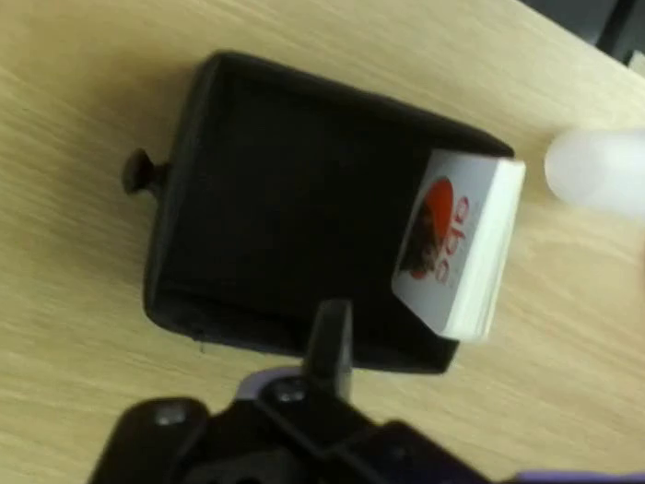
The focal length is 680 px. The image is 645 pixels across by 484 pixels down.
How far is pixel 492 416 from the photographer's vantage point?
1.520ft

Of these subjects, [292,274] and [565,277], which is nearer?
[292,274]

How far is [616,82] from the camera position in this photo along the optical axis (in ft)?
1.408

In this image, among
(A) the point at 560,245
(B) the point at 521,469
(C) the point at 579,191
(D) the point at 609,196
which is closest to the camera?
(D) the point at 609,196

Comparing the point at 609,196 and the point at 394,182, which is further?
the point at 394,182

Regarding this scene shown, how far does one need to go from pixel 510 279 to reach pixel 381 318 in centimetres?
9.4

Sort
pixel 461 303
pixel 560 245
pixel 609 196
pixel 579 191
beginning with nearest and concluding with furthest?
pixel 461 303
pixel 609 196
pixel 579 191
pixel 560 245

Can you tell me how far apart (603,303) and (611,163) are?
13.9 centimetres

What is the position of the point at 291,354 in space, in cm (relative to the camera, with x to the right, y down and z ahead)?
(-1.5, 5.9, 35.7)

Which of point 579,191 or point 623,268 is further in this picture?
point 623,268

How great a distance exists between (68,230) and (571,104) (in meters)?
0.314

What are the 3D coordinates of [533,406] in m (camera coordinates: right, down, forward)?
(0.151, 0.118, 0.468)

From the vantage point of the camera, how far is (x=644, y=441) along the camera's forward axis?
1.612 ft

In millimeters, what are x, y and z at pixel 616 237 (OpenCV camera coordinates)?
(206, -3, 451)

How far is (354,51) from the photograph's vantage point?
399 mm

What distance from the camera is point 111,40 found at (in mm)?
378

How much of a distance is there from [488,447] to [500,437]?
0.011 meters

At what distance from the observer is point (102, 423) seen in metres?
0.416

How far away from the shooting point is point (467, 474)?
0.086 meters

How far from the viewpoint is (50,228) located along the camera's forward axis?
0.390 m

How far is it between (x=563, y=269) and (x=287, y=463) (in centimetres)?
37.8

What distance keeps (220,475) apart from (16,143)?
31.6 cm

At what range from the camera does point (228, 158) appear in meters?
0.392
